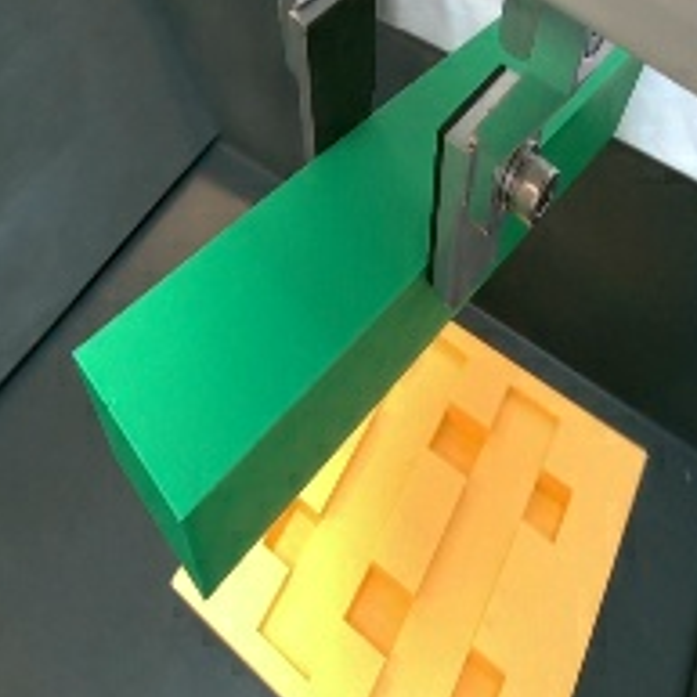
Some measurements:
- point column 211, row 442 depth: 107 millimetres.
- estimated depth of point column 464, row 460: 412 millimetres.
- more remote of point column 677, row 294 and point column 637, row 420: Point column 637, row 420.
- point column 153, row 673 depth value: 389 millimetres.
